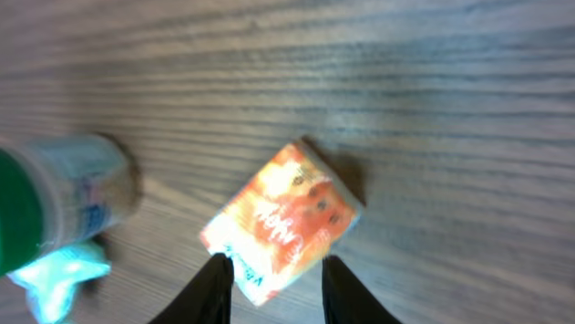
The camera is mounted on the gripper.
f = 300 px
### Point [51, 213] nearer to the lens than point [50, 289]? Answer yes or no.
yes

